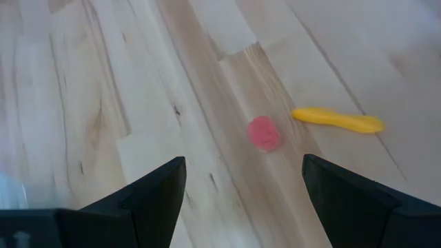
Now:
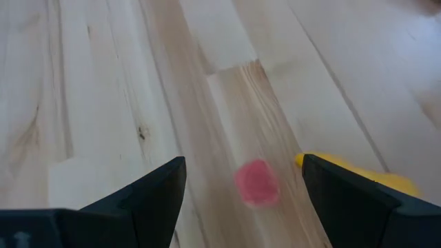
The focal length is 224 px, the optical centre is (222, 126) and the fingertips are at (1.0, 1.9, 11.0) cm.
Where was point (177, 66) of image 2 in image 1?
[195, 57]
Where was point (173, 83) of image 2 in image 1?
[195, 70]
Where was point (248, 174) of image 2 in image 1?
[257, 128]
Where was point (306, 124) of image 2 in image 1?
[299, 87]
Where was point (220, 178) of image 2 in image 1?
[237, 134]
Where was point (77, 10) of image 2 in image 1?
[112, 22]
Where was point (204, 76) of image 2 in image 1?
[217, 61]
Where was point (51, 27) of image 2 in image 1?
[96, 40]
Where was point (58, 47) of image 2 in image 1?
[105, 54]
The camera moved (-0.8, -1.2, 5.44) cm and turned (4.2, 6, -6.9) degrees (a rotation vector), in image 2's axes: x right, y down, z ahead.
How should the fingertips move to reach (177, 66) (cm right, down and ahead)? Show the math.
Same point in image 1: (195, 57)
Lens distortion: small
With the camera's turn undone = (195, 57) rotated by (-4.2, -6, 6.9) degrees = (179, 70)
Disparity in y = 70 − 66 = 4 px, too small to triangulate
Estimated depth ≈ 18.1 cm
Right of the camera = (x − centre x) × depth ÷ focal length = (177 − 222) × 18.1 ÷ 224 = -3.6 cm
Down from the camera = (y − centre y) × depth ÷ focal length = (66 − 126) × 18.1 ÷ 224 = -4.8 cm
Offset = (right, down, depth) − fingertips = (-3.6, -4.8, 18.1) − (1.0, 1.9, 11.0) = (-4.6, -6.7, 7.1) cm
Between the fingers? no
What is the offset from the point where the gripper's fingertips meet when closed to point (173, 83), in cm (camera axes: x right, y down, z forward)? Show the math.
Same point in image 1: (195, 70)
Lens distortion: small
With the camera's turn undone = (195, 70) rotated by (-4.2, -6, 6.9) degrees = (177, 82)
Disparity in x = 177 − 173 = 4 px, too small to triangulate
Estimated depth ≈ 17.6 cm
Right of the camera = (x − centre x) × depth ÷ focal length = (173 − 222) × 17.6 ÷ 224 = -3.9 cm
Down from the camera = (y − centre y) × depth ÷ focal length = (83 − 126) × 17.6 ÷ 224 = -3.4 cm
Offset = (right, down, depth) − fingertips = (-3.9, -3.4, 17.6) − (1.0, 1.9, 11.0) = (-4.9, -5.3, 6.6) cm
Between the fingers? no
